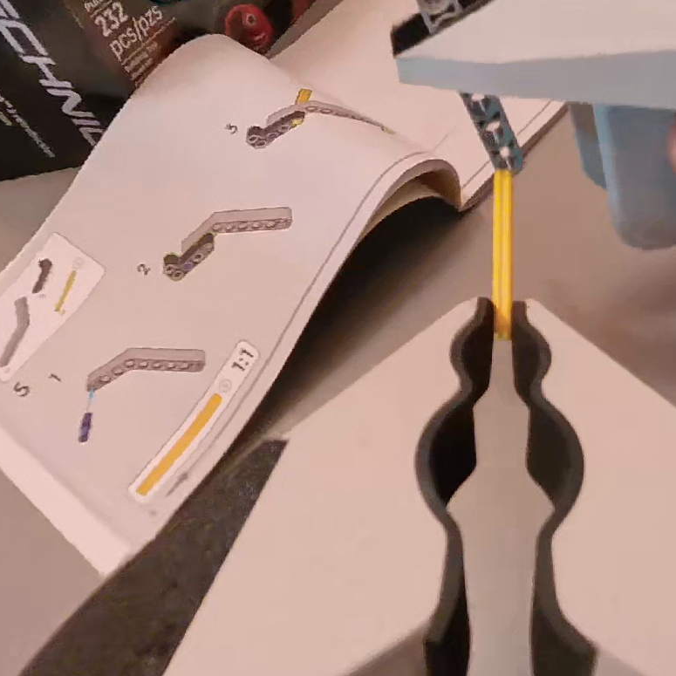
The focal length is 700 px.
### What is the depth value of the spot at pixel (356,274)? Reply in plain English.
From where the picture was taken, the spot at pixel (356,274) is about 10.9 inches away.

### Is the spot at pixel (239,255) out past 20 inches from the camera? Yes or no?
no

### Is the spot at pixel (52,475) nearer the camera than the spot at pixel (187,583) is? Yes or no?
no

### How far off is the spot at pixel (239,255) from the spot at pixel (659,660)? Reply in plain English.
The segment joining the spot at pixel (659,660) and the spot at pixel (239,255) has a length of 8.6 inches.

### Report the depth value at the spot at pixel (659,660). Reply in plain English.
The distance between the lens and the spot at pixel (659,660) is 2.4 inches.

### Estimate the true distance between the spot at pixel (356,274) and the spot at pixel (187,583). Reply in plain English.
The segment joining the spot at pixel (356,274) and the spot at pixel (187,583) has a length of 8.0 inches.

